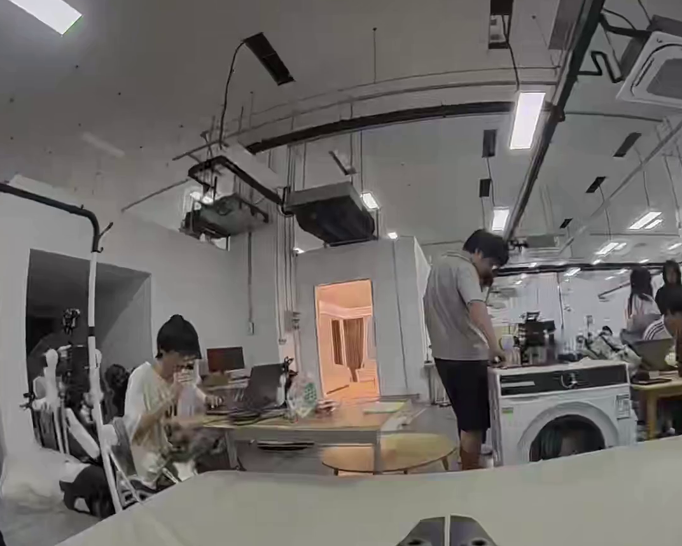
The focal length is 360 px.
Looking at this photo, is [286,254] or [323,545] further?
[286,254]

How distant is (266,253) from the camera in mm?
6630

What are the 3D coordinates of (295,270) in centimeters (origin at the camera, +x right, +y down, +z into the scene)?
(-87.9, -7.2, 708.5)

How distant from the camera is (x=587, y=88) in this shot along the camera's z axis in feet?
15.84

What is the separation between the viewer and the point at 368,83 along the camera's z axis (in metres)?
5.52

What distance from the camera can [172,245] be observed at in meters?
5.34

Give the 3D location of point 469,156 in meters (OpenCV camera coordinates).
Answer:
(2.623, -2.633, 7.407)

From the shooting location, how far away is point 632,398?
1.08 meters

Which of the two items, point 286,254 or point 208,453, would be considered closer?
point 208,453

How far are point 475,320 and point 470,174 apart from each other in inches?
268.90

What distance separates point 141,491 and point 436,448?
1606 mm

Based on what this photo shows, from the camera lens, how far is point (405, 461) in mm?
1557

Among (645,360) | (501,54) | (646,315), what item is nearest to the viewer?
(645,360)

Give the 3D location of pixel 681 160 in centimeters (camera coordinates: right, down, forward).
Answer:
(585.4, -259.8, 449.1)

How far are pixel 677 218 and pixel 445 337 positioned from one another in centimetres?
636.0

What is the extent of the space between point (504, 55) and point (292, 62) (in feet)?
10.20

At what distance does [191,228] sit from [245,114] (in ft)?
7.03

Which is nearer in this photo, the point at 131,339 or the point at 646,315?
the point at 646,315

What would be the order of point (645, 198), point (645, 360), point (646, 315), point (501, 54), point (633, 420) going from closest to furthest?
point (633, 420), point (645, 360), point (646, 315), point (501, 54), point (645, 198)

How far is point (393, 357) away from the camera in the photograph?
20.423 feet

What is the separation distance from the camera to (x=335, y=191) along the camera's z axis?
217.24 inches

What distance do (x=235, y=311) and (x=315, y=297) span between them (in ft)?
4.95

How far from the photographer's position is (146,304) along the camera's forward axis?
4.70 meters
